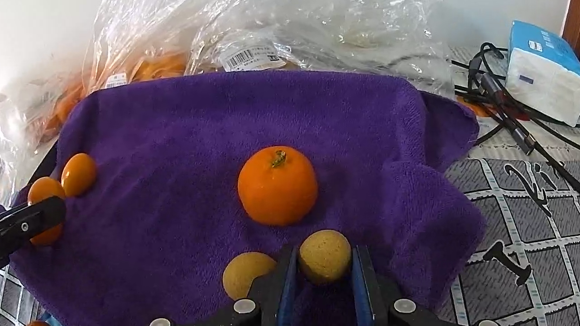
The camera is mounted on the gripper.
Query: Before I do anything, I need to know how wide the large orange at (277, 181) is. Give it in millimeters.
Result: 41
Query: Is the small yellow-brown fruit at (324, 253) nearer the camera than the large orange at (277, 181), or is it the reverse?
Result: small yellow-brown fruit
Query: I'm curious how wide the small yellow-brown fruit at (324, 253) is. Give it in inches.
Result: 0.9
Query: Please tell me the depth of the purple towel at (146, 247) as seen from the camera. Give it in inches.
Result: 5.7
